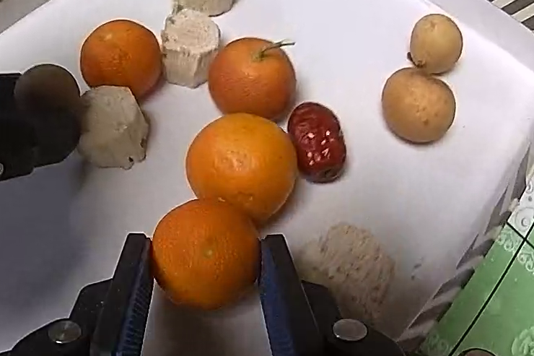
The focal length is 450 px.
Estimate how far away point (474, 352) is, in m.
0.065
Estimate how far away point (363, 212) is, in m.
0.140
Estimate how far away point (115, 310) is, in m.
0.084
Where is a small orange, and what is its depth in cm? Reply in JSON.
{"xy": [120, 51], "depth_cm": 15.9}
